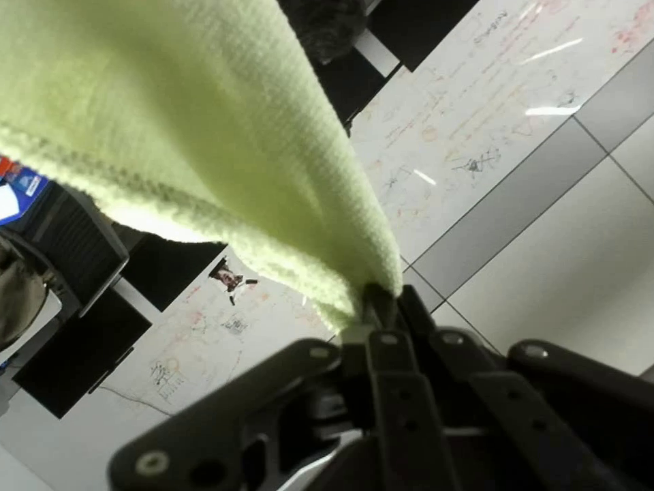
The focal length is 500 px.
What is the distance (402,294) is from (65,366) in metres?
3.143

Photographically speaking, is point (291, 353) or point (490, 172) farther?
point (490, 172)

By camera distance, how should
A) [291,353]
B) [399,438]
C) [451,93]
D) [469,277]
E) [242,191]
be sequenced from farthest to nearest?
[469,277] → [451,93] → [242,191] → [291,353] → [399,438]

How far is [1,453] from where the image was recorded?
10.069ft

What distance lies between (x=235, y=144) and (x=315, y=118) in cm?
2.6

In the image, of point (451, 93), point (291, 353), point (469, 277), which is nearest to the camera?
point (291, 353)

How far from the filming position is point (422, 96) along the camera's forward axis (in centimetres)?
253.5

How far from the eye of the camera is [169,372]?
293.5 cm

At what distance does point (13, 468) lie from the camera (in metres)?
3.079

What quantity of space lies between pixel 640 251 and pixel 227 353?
2269 millimetres

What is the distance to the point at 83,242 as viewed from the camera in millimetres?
1985

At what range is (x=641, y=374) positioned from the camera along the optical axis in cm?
273.4

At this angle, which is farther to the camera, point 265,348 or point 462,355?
point 265,348

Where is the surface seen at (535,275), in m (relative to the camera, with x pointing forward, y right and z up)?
(2.674, 1.088, -0.159)

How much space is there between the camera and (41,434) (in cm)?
306.0

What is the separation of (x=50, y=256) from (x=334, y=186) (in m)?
2.299

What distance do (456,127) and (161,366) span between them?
2.132 m

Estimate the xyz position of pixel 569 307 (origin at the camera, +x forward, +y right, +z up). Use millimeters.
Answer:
(2690, 1265, -328)

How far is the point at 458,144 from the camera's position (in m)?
2.595

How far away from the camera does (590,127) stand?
8.431ft

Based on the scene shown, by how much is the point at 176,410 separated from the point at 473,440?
3.211m

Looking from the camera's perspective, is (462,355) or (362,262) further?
(362,262)

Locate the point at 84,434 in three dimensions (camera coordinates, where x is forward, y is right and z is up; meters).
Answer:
(3.053, -1.520, -1.183)
